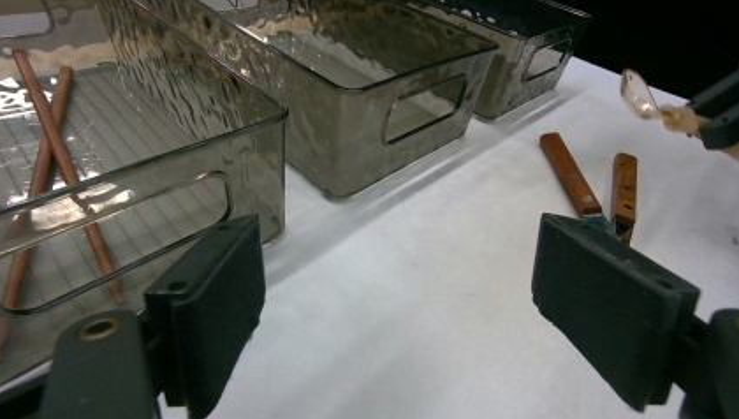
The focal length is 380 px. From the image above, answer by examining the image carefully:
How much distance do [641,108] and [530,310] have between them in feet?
0.43

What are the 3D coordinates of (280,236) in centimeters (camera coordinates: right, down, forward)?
(-5.0, 1.5, 21.4)

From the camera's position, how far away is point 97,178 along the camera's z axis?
12.1cm

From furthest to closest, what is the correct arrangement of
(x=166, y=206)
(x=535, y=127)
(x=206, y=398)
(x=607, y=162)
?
1. (x=535, y=127)
2. (x=607, y=162)
3. (x=166, y=206)
4. (x=206, y=398)

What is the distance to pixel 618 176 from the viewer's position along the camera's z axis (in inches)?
11.34

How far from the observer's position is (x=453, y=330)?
185mm

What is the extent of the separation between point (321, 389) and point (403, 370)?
0.121 ft

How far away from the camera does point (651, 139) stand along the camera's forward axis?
1.204 feet

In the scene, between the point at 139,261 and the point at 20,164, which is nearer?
the point at 139,261

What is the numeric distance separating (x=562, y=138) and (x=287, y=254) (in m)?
0.27

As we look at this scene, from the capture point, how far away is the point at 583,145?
13.40 inches

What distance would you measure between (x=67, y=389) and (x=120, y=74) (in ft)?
1.13

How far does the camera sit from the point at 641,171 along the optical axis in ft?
1.05

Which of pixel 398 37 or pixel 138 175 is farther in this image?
pixel 398 37

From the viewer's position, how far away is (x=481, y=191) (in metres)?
0.27

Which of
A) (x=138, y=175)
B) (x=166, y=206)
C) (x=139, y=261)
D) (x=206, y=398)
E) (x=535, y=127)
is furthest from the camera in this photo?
(x=535, y=127)

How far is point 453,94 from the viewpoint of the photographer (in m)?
0.30

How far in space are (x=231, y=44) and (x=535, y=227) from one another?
0.23 meters

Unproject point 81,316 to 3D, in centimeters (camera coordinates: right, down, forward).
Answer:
(-11.2, 4.2, 14.7)

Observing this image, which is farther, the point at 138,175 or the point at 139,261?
the point at 139,261

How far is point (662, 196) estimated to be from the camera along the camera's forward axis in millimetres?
298

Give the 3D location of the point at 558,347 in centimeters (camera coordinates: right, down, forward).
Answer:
(9.3, 6.8, 18.6)

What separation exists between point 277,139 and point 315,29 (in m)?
0.30
